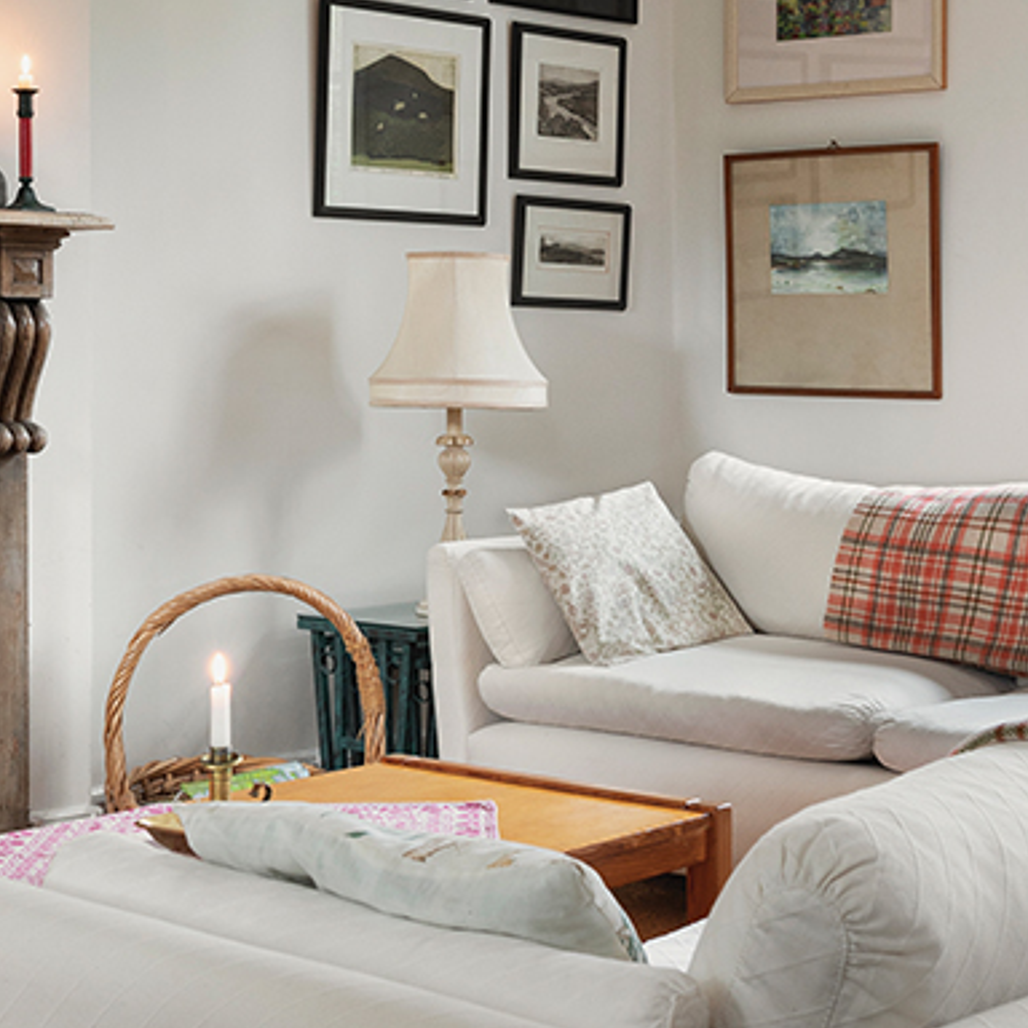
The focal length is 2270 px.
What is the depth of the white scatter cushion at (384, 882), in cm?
175.5
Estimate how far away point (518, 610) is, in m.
4.699
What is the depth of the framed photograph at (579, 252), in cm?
589.1
